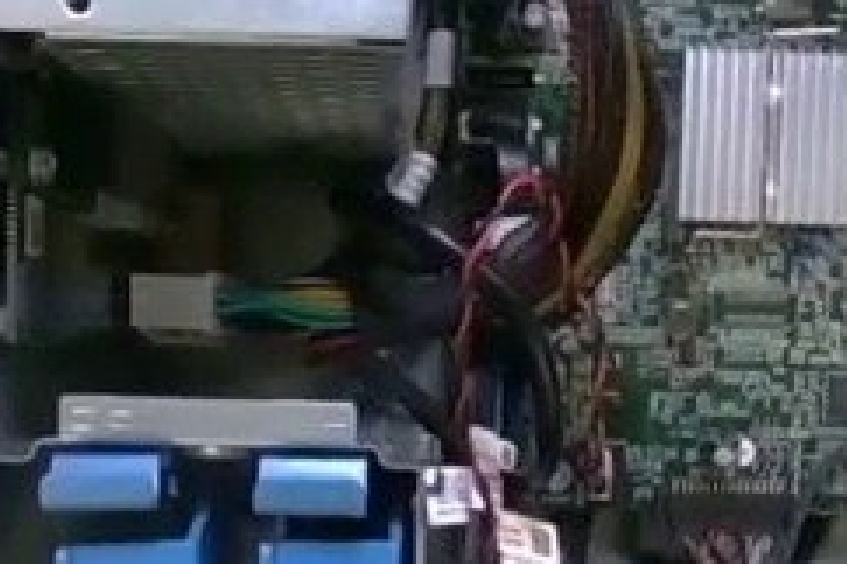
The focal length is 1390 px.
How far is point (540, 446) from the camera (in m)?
0.28
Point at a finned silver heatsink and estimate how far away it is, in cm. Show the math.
Pixel: (771, 106)
Edges: (771, 40), (771, 225)
Size in pixels = 225 - 40 = 185 px
Actual size ≈ 4.4 cm
Depth = focal length × actual size / size in pixels = 1390 × 4.4 / 185 = 33.1 cm
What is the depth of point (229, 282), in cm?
26.7
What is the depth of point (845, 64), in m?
0.33
